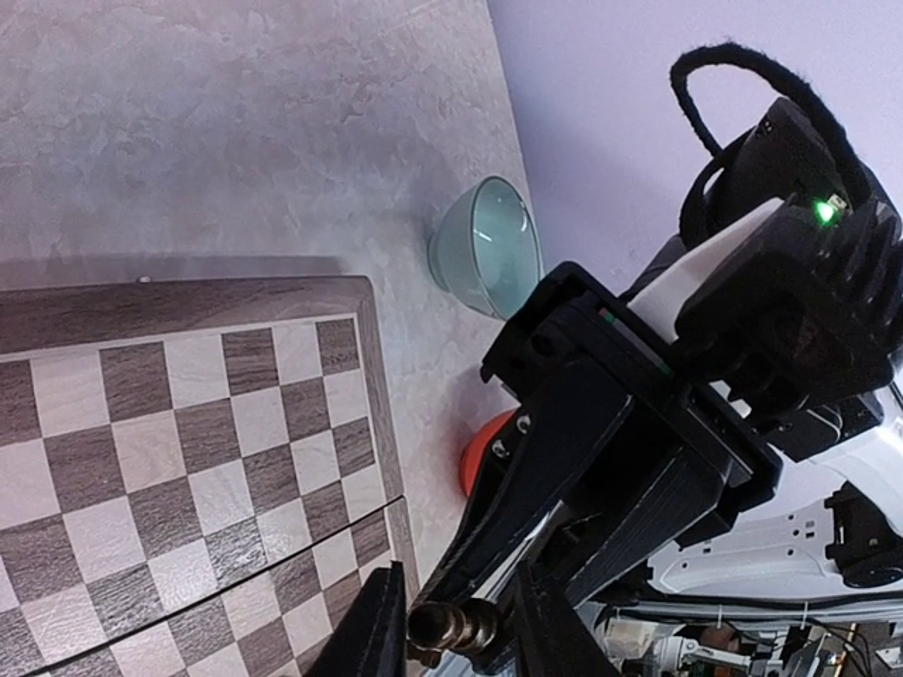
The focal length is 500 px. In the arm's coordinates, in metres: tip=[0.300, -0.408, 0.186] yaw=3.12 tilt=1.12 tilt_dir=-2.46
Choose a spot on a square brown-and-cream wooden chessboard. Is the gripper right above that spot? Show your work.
Square brown-and-cream wooden chessboard: at (202, 497)
Going straight down, the gripper lands at: (149, 499)
Offset right in the picture ≈ 0.027 m
Offset up in the picture ≈ 0.000 m
Picture right, in the arm's axes = (cos(yaw), sin(yaw)) = (cos(3.12), sin(3.12)) = (-1.000, 0.022)
Picture up, in the arm's axes = (-sin(yaw), cos(yaw)) = (-0.022, -1.000)
Move = offset right × picture right + offset up × picture up = 0.027 × (-1.000, 0.022) + 0.000 × (-0.022, -1.000) = (-0.027, 0.001) m
Goal = tip + move = (0.300, -0.408) + (-0.027, 0.001) = (0.273, -0.407) m
Distance to move = √((-0.027)² + 0.001²) = 0.027 m
Lined up (within 0.02 m)? 0.027 ≥ 0.02, so no
